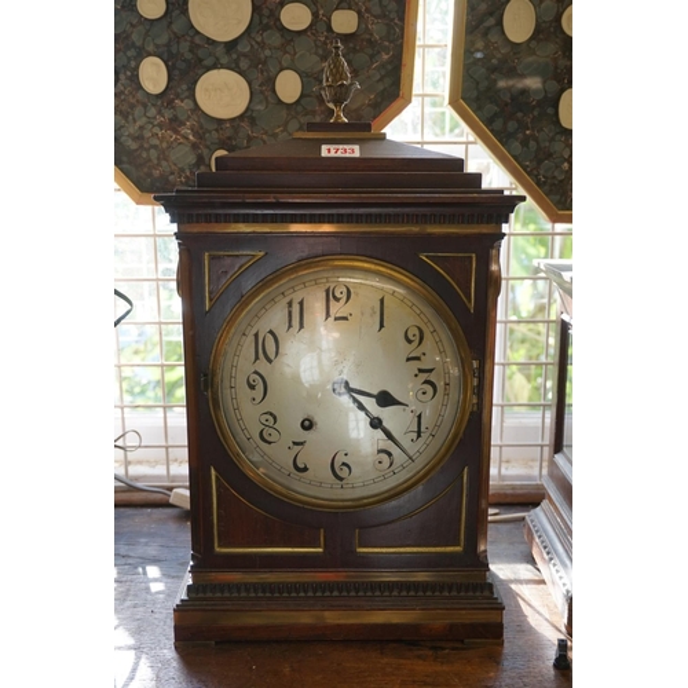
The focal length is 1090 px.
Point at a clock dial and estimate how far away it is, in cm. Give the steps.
Location: (340, 383)
Endpoints: (213, 405), (469, 361)
Apparent size = √((469 − 213)² + (405 − 361)²) = 260 px
Real size ≈ 20.2 cm
Distance from the camera = focal length × real size / apparent size = 1090 × 20.2 / 260 = 84.7 cm
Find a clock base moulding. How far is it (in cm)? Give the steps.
Location: (337, 608)
Endpoints: (175, 608), (502, 608)
Apparent size = 502 − 175 = 327 px
Real size ≈ 25.9 cm
Distance from the camera = focal length × real size / apparent size = 1090 × 25.9 / 327 = 86.3 cm
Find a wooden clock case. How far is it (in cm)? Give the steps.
Location: (284, 535)
Endpoints: (337, 127), (337, 635)
Apparent size = 635 − 127 = 508 px
Real size ≈ 40.0 cm
Distance from the camera = focal length × real size / apparent size = 1090 × 40.0 / 508 = 85.8 cm
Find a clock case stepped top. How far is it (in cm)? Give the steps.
Location: (339, 183)
Endpoints: (157, 194), (523, 197)
Apparent size = √((523 − 157)² + (197 − 194)²) = 366 px
Real size ≈ 27.8 cm
Distance from the camera = focal length × real size / apparent size = 1090 × 27.8 / 366 = 82.8 cm
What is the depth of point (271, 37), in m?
1.063
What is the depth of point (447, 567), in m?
0.872
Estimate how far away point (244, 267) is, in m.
0.837
